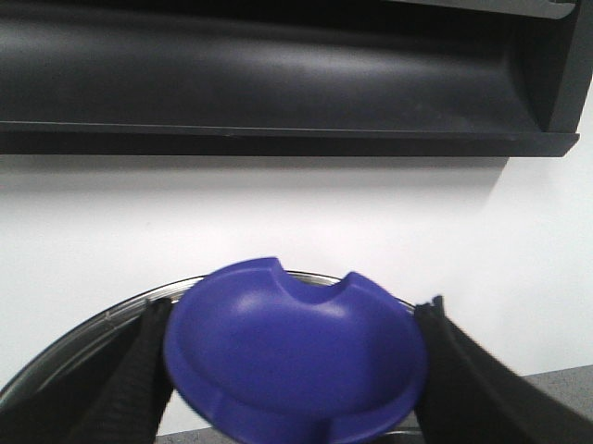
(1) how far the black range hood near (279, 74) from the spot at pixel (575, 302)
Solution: About 483 millimeters
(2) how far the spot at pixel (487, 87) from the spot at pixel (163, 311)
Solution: About 394 millimeters
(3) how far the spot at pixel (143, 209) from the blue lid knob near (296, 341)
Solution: About 316 millimeters
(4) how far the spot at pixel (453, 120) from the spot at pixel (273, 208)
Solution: About 177 millimeters
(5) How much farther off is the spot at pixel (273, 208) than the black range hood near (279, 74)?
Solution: About 70 millimeters
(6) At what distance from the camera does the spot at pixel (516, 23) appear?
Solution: About 414 millimeters
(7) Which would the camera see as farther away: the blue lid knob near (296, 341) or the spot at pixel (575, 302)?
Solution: The spot at pixel (575, 302)
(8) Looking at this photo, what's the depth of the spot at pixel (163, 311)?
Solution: About 102 millimeters
